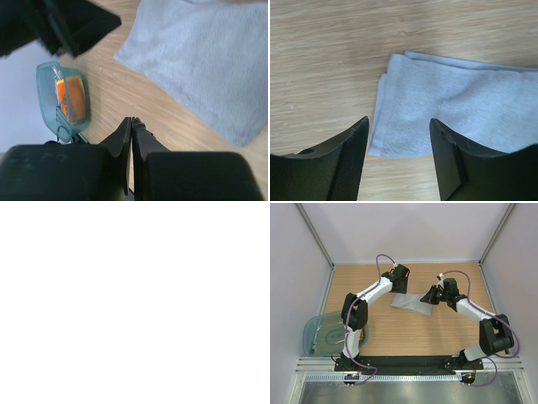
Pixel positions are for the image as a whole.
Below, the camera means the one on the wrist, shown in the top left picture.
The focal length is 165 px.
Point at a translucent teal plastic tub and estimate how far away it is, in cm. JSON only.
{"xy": [40, 81], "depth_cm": 68.4}
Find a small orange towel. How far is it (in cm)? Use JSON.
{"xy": [71, 100], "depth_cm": 48.8}
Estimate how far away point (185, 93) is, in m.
0.247
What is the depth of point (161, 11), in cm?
25.7
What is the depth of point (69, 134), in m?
0.515
